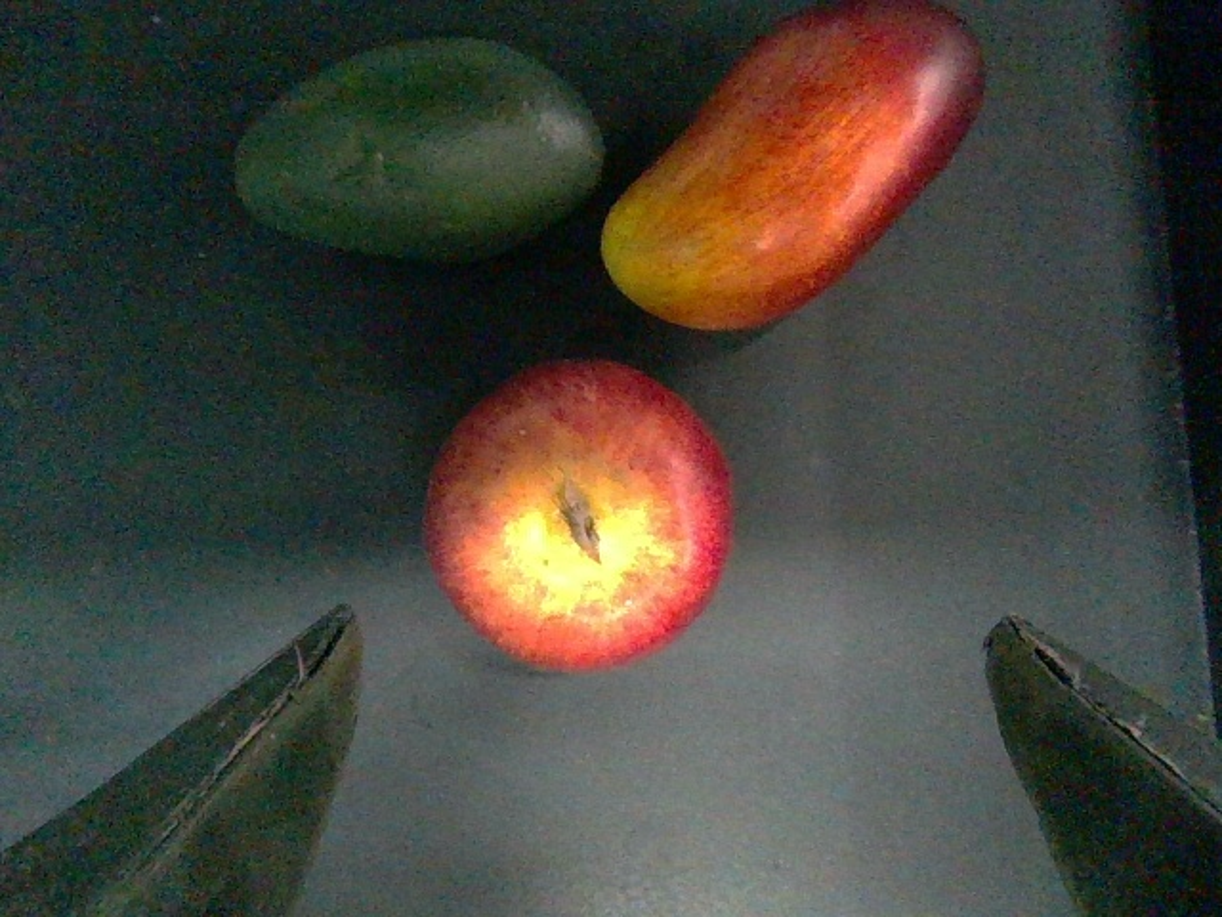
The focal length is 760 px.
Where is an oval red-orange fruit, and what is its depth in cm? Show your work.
Position in the image: (793, 161)
Edges: (716, 89), (881, 235)
Apparent size = √((881 - 716)² + (235 - 89)²) = 220 px
Real size ≈ 6.1 cm
Distance = focal length × real size / apparent size = 760 × 6.1 / 220 = 21.1 cm
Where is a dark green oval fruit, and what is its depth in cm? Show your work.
Position in the image: (419, 149)
Edges: (237, 149), (604, 149)
Apparent size = 604 - 237 = 367 px
Real size ≈ 9.7 cm
Distance = focal length × real size / apparent size = 760 × 9.7 / 367 = 20.1 cm
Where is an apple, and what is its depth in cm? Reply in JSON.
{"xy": [579, 516], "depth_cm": 16.4}
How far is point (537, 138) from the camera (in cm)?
19.6
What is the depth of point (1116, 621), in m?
0.246
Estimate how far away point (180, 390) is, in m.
0.224
